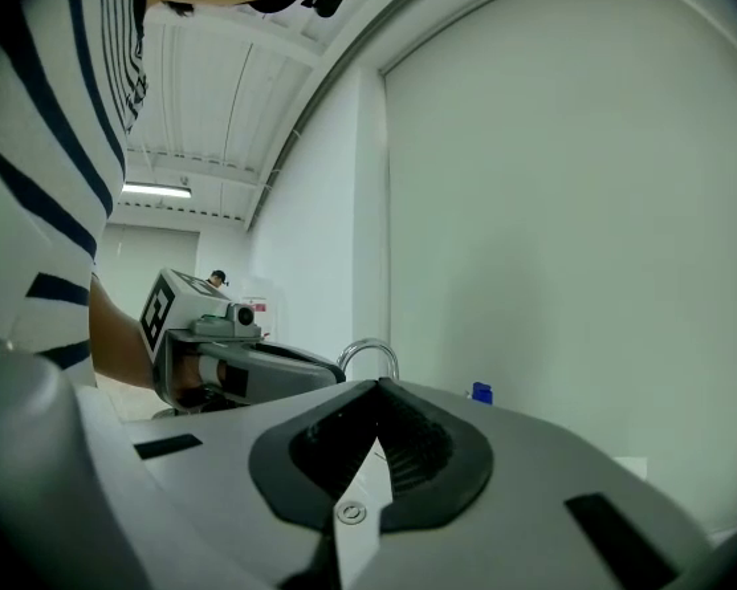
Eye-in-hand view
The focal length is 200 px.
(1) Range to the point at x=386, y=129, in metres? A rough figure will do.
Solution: 0.82 metres.
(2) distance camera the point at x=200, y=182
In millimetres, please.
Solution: 2214 millimetres.
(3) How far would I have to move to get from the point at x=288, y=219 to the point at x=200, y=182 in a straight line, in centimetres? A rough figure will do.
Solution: 228 centimetres.
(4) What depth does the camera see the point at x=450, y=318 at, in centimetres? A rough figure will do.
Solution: 57 centimetres.
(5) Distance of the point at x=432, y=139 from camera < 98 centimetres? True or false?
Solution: True.
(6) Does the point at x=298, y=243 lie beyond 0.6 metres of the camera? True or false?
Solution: True.
